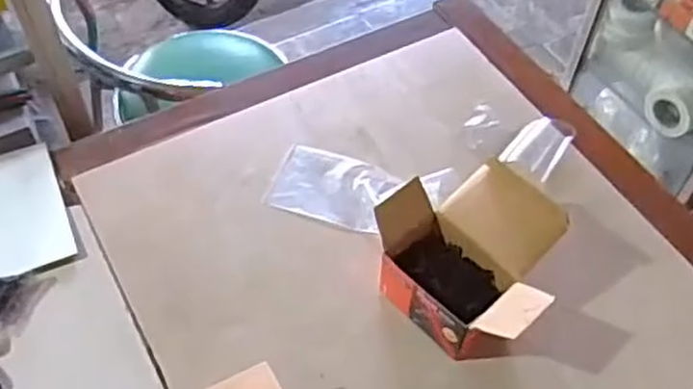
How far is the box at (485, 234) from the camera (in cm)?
79.5
